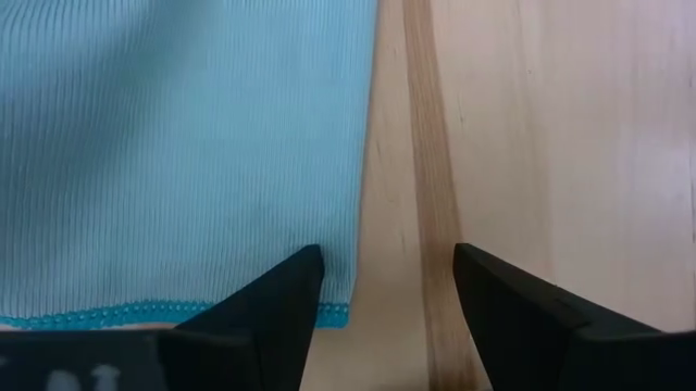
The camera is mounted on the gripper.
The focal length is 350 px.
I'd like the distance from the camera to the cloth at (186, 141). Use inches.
3.9
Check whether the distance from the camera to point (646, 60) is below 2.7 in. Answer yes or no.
No
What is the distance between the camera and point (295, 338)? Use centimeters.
7.8
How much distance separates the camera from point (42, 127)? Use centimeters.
9.3
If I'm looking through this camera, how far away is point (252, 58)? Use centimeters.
10.1
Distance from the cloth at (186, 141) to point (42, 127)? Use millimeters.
36
